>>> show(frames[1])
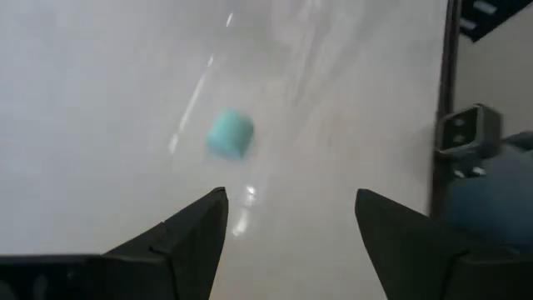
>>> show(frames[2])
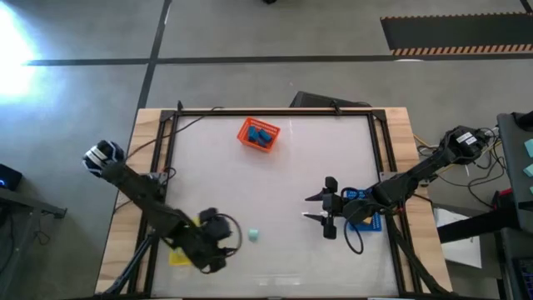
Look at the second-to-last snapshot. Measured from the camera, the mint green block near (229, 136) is 0.24 m away.
